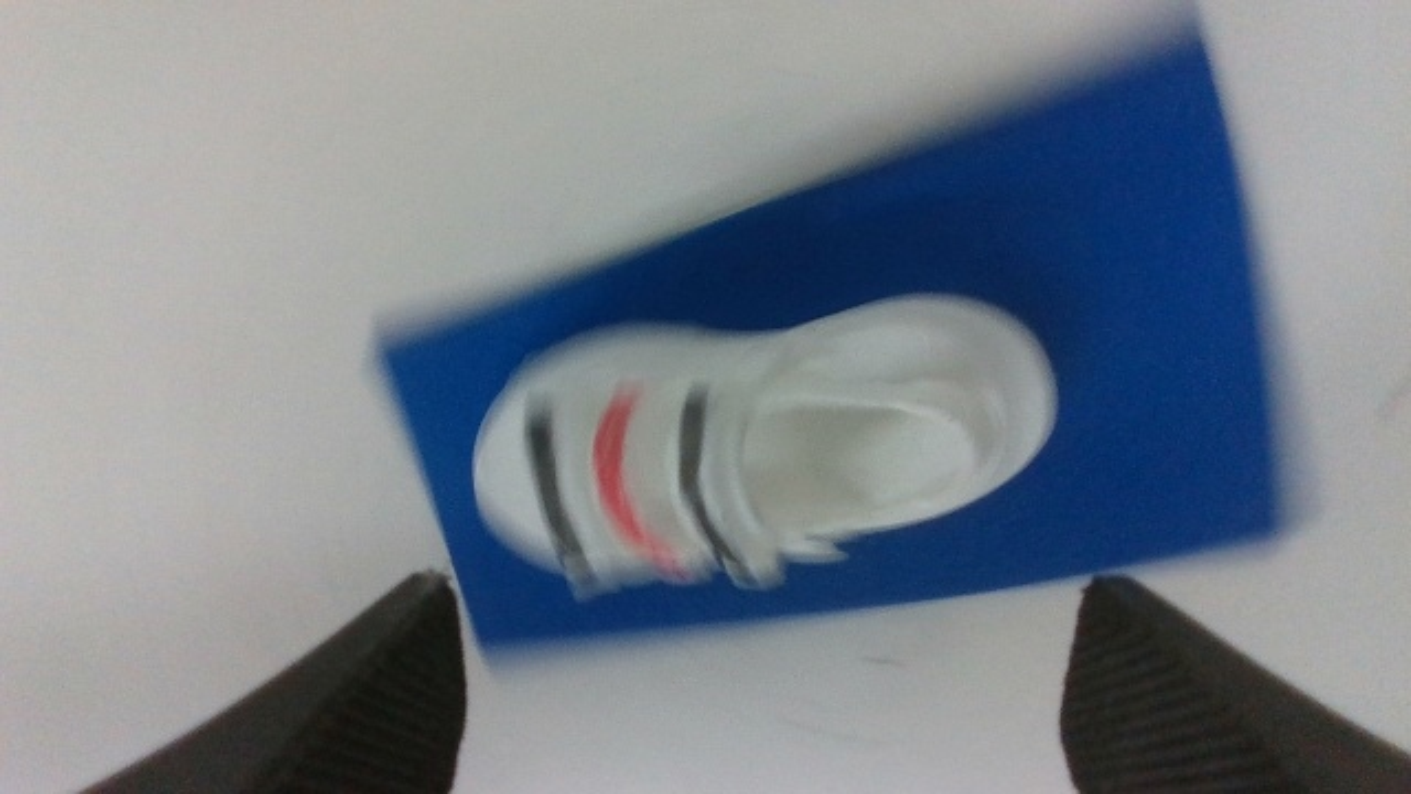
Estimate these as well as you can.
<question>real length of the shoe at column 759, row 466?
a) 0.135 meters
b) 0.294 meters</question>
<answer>a</answer>
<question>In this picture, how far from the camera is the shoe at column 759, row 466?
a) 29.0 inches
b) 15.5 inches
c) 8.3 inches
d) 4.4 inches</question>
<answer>c</answer>
